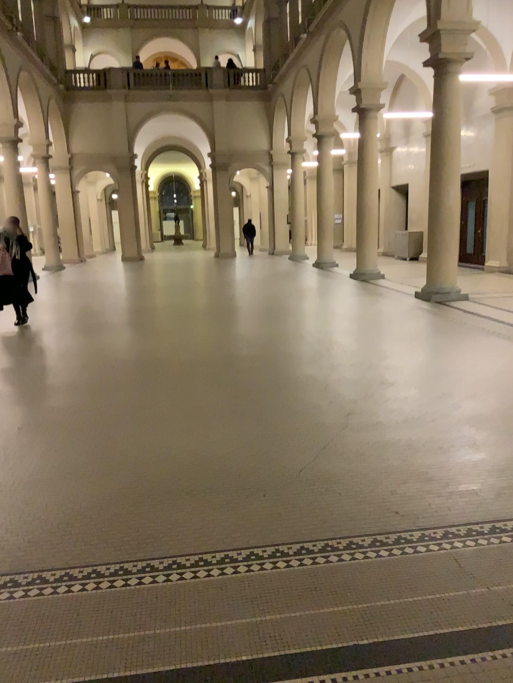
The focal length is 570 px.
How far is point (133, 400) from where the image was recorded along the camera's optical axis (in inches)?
196

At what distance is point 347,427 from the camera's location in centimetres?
428

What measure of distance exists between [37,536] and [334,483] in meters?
1.68

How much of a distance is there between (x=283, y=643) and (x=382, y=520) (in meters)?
1.02

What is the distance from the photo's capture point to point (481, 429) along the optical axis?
411 centimetres

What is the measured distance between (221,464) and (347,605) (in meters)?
1.55

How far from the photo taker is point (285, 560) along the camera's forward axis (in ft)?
8.73

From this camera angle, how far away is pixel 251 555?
8.89ft

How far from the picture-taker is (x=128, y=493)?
3.35 meters

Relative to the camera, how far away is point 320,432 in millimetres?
4211

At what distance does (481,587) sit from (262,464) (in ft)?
5.30

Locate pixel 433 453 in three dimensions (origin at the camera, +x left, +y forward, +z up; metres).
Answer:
(-1.17, 3.75, -0.79)

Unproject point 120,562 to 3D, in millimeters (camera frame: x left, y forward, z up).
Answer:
(635, 2668, -1078)

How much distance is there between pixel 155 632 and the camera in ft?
7.28

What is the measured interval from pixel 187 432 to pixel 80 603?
1.93 meters

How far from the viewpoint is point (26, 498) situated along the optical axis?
3.32 m

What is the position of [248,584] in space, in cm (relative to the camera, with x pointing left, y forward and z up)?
(3, 249, -110)
